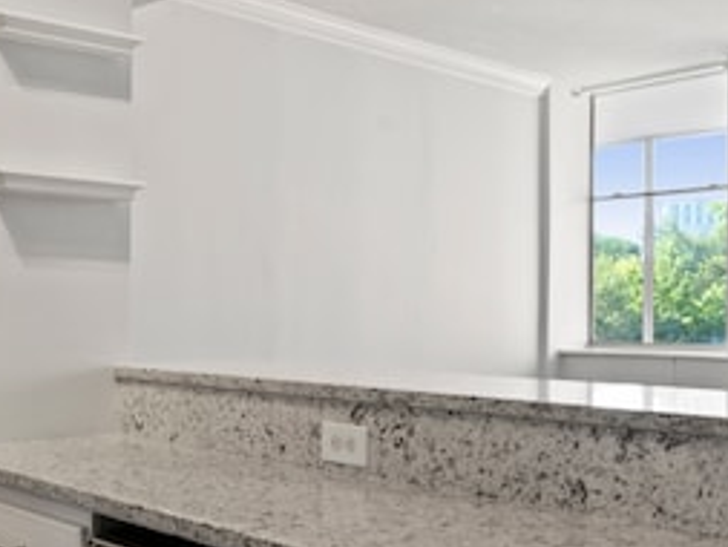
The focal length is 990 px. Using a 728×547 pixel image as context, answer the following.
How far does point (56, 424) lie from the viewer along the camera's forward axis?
245 cm

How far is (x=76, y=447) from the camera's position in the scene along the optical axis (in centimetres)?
230

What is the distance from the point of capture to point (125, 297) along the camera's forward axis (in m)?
2.62

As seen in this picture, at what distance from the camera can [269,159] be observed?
5225mm

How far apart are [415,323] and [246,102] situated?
70.7 inches

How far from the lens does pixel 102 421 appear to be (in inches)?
100

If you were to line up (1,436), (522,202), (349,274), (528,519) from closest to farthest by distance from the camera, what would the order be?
1. (528,519)
2. (1,436)
3. (349,274)
4. (522,202)

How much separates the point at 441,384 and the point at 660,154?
5.43 meters

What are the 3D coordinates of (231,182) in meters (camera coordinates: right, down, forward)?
(-0.68, -0.46, 5.04)

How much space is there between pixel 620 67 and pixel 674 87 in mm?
513

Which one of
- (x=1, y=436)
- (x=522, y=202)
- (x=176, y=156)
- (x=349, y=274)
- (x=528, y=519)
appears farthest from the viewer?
(x=522, y=202)

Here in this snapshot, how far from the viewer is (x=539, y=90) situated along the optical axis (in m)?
7.07

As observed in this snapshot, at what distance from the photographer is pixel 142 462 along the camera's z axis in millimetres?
2135

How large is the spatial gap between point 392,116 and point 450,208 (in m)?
0.75

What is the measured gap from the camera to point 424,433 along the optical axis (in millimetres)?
1898

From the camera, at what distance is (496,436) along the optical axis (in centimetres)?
179

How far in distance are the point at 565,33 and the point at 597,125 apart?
164 cm

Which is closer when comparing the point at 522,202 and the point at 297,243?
the point at 297,243

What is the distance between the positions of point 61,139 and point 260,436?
0.93 m

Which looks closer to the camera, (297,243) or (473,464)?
(473,464)

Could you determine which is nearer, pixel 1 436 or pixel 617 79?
pixel 1 436

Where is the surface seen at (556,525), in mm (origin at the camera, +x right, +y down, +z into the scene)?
(304, 404, 1602)

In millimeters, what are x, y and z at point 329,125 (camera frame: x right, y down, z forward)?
(-205, -816, 5546)
